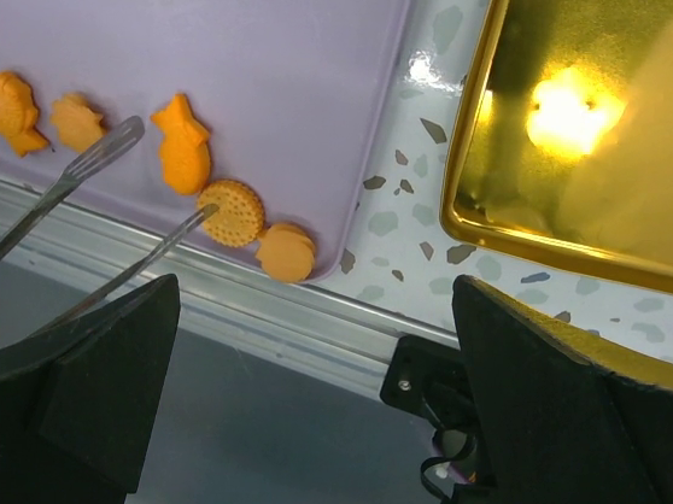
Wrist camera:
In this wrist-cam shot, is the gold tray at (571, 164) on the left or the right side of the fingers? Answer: Right
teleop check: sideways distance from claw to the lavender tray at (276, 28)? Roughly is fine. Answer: Left: 2 cm
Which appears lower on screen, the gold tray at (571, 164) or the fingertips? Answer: The fingertips
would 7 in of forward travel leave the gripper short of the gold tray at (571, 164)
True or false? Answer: False
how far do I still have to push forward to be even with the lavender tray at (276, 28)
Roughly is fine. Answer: 16 cm
